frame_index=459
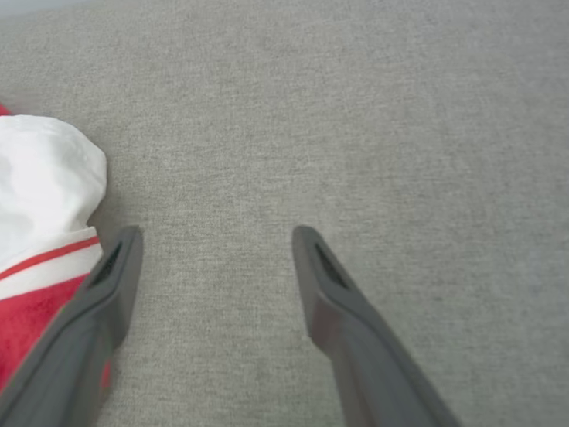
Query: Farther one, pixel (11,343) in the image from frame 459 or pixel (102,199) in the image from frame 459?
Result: pixel (102,199) in the image from frame 459
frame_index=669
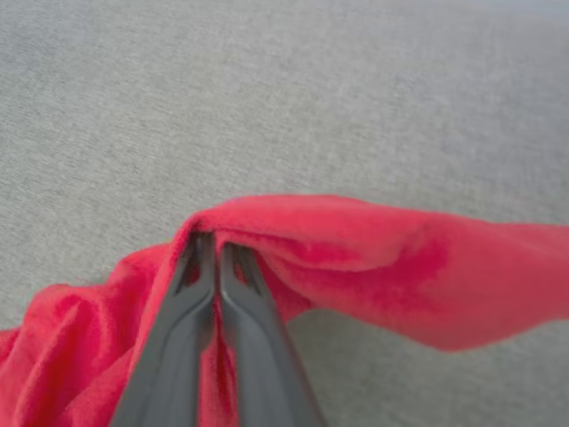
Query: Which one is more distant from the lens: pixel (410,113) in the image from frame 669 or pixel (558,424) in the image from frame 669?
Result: pixel (410,113) in the image from frame 669
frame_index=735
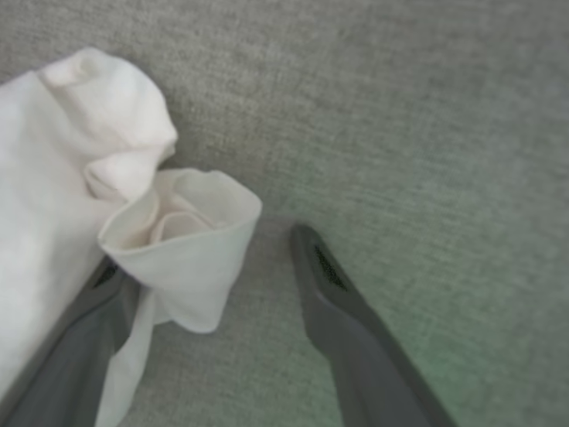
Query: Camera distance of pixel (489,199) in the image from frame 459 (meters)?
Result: 0.195
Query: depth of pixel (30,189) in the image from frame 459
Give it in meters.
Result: 0.163
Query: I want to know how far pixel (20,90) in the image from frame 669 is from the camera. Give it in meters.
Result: 0.226
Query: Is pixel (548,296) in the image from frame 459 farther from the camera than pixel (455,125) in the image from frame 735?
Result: Yes
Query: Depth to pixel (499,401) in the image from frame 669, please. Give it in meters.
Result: 0.167
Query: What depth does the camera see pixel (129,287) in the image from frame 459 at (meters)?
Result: 0.088
